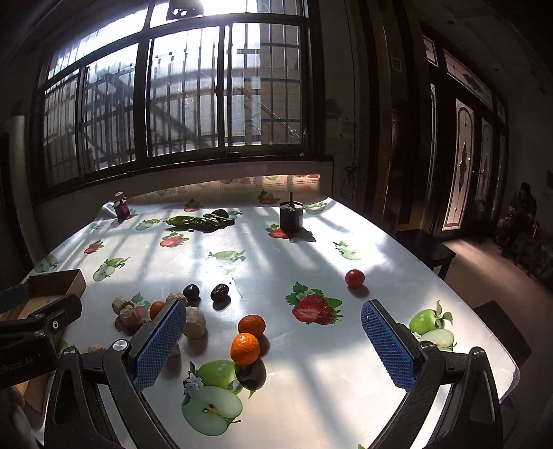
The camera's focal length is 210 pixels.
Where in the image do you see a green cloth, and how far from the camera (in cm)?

Can't see any green cloth

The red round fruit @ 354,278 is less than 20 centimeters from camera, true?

No

